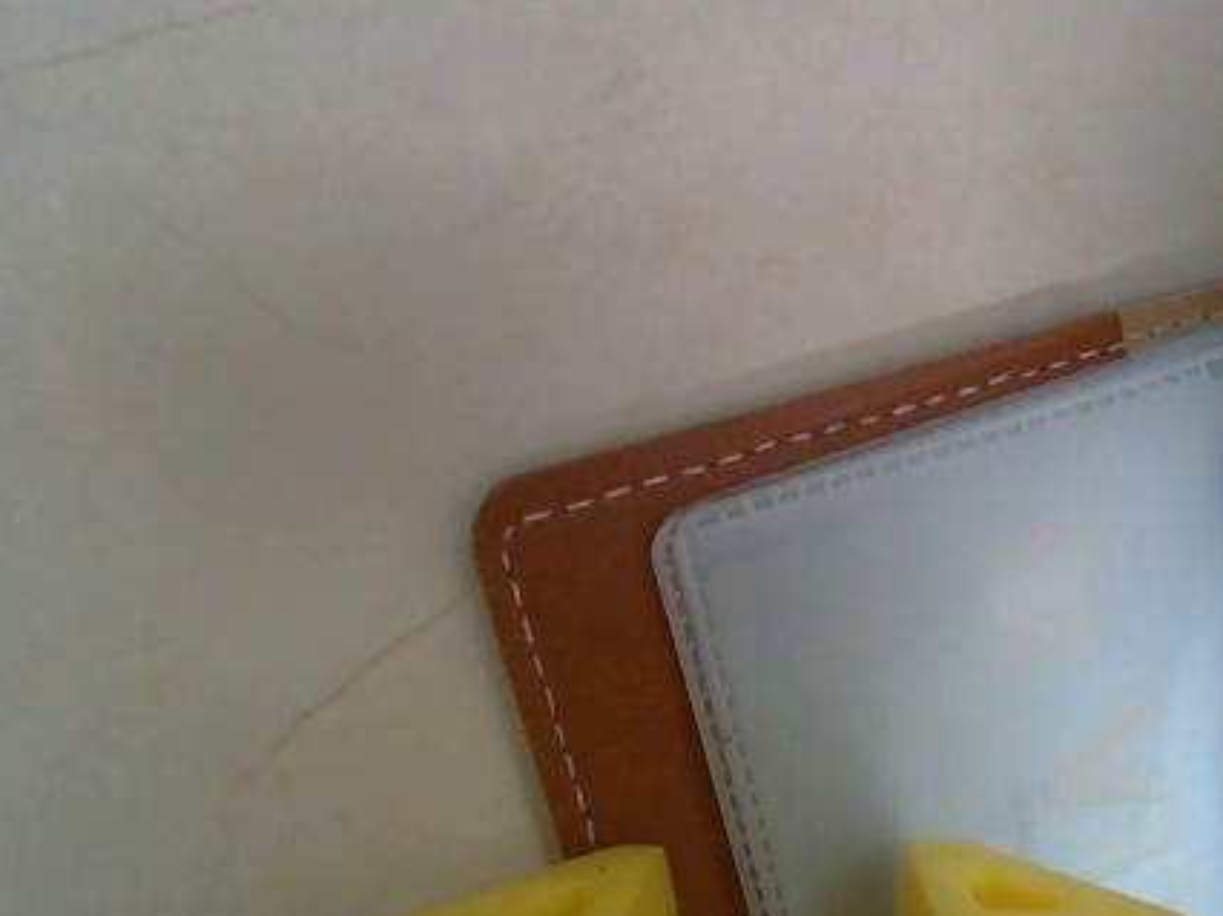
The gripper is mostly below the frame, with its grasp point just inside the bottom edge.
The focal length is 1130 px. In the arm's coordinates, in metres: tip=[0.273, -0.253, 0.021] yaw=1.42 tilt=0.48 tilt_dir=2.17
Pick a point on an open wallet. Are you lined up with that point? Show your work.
Open wallet: at (592, 621)
Going straight down, the gripper lands at: (768, 887)
Error right in the picture ≈ -0.014 m
Error up in the picture ≈ 0.024 m
Picture right, in the arm's axes = (cos(yaw), sin(yaw)) = (cos(1.42), sin(1.42)) = (0.150, 0.989)
Picture up, in the arm's axes = (-sin(yaw), cos(yaw)) = (-0.989, 0.150)
Move = error right × picture right + error up × picture up = -0.014 × (0.150, 0.989) + 0.024 × (-0.989, 0.150) = (-0.026, -0.010) m
Goal = tip + move = (0.273, -0.253) + (-0.026, -0.010) = (0.247, -0.263) m
Distance to move = √((-0.026)² + (-0.010)²) = 0.028 m
Lined up (within 0.02 m)? 0.028 ≥ 0.02, so no
